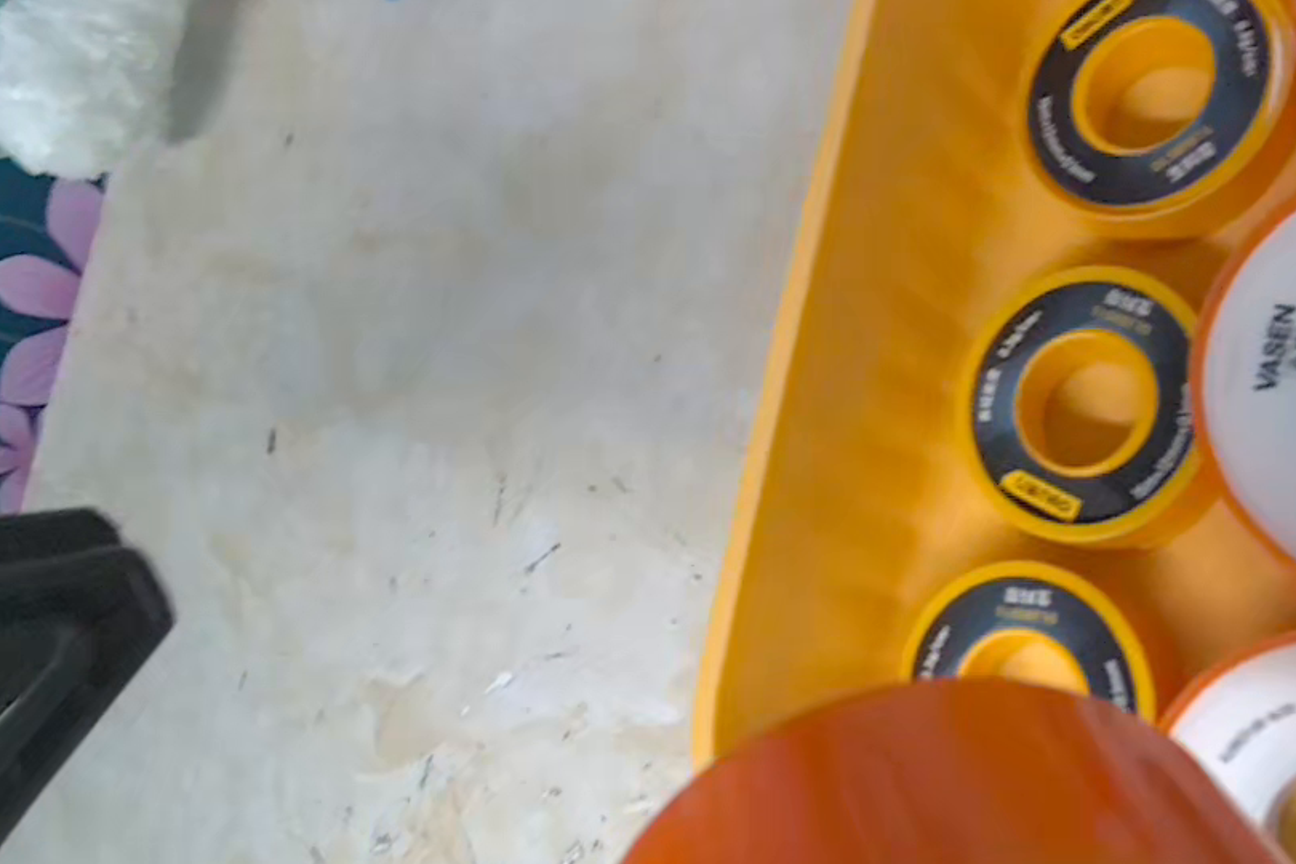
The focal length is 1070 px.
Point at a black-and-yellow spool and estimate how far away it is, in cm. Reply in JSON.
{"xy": [1077, 380], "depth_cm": 22.6}
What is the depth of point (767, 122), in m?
0.30
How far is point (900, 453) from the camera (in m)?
0.23
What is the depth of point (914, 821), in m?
0.07
